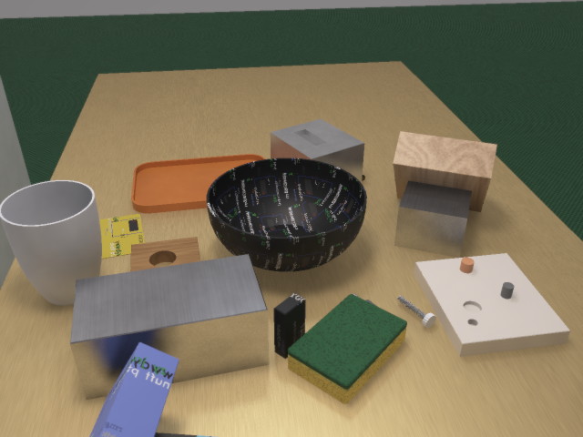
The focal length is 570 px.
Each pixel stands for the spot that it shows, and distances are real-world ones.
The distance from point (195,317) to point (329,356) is 12 cm.
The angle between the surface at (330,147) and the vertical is 90 degrees.
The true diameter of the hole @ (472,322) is 1 cm.
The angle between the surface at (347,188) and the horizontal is 82 degrees.
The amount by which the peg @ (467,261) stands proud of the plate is 1 cm.
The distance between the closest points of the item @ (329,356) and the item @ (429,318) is 3 cm.
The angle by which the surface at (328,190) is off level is 70 degrees.
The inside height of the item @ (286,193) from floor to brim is 7 cm.
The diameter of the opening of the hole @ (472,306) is 2 cm.
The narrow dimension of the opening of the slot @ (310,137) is 2 cm.
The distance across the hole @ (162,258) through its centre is 3 cm.
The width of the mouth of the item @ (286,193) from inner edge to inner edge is 17 cm.
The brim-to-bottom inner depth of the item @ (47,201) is 10 cm.
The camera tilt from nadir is 58 degrees.
